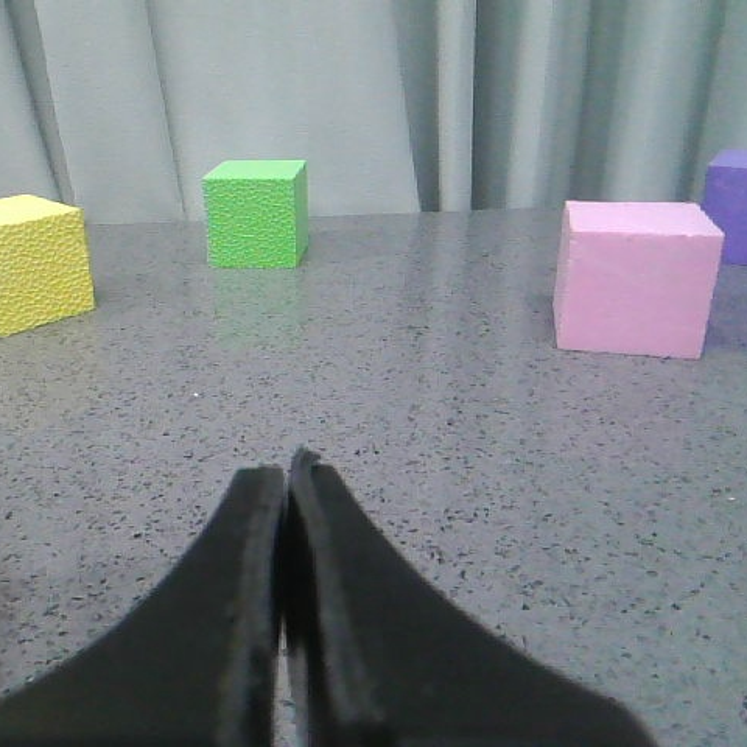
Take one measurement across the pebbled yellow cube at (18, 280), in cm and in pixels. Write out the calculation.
Physical size ≈ 7.8 cm
Endpoints: (2, 198), (28, 327)
Size in pixels = √((28 - 2)² + (327 - 198)²) = 132 px
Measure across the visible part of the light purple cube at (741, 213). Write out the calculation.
Physical size ≈ 7.3 cm
Endpoints: (741, 150), (741, 263)
Size in pixels = 263 - 150 = 113 px
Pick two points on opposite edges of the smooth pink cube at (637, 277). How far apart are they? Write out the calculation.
Physical size ≈ 7.8 cm
Endpoints: (631, 354), (644, 202)
Size in pixels = √((644 - 631)² + (354 - 202)²) = 153 px
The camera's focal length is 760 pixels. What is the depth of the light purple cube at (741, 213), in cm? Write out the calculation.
Depth = focal length · physical size / size in pixels = 760 · 7.3 / 113 = 49.1 cm
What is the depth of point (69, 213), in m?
0.42
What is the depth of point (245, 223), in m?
0.50
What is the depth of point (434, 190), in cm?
64.3
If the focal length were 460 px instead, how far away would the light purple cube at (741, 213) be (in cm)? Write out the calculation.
Depth = focal length · physical size / size in pixels = 460 · 7.3 / 113 = 29.7 cm
